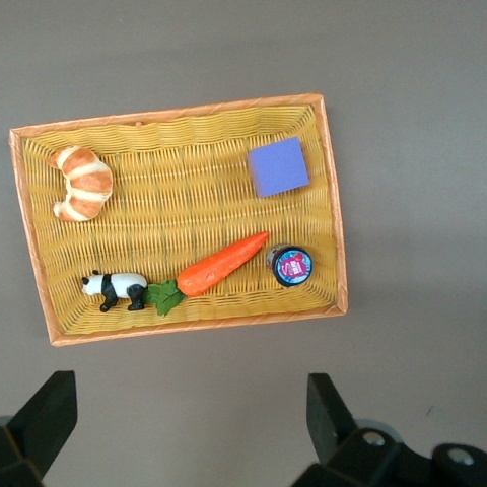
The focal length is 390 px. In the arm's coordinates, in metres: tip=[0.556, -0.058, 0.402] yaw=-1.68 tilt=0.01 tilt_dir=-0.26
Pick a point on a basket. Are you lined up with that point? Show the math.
Basket: pixel (185, 200)
Spot straight below the gripper: (208, 273)
Error right in the picture ≈ -0.032 m
Error up in the picture ≈ 0.098 m
Picture right, in the arm's axes = (cos(yaw), sin(yaw)) = (cos(-1.68), sin(-1.68)) = (-0.109, -0.994)
Picture up, in the arm's axes = (-sin(yaw), cos(yaw)) = (0.994, -0.109)
Move = error right × picture right + error up × picture up = -0.032 × (-0.109, -0.994) + 0.098 × (0.994, -0.109) = (0.101, 0.021) m
Target = tip + move = (0.556, -0.058) + (0.101, 0.021) = (0.657, -0.037) m
Length of the move = √(0.101² + 0.021²) = 0.103 m
Lined up (within 0.02 m)? 0.103 ≥ 0.02, so no
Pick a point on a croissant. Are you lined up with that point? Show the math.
Croissant: pixel (87, 175)
Spot straight below the gripper: (208, 273)
Error right in the picture ≈ -0.151 m
Error up in the picture ≈ 0.130 m
Picture right, in the arm's axes = (cos(yaw), sin(yaw)) = (cos(-1.68), sin(-1.68)) = (-0.109, -0.994)
Picture up, in the arm's axes = (-sin(yaw), cos(yaw)) = (0.994, -0.109)
Move = error right × picture right + error up × picture up = -0.151 × (-0.109, -0.994) + 0.130 × (0.994, -0.109) = (0.146, 0.136) m
Target = tip + move = (0.556, -0.058) + (0.146, 0.136) = (0.702, 0.078) m
Length of the move = √(0.146² + 0.136²) = 0.200 m
Lined up (within 0.02 m)? 0.200 ≥ 0.02, so no
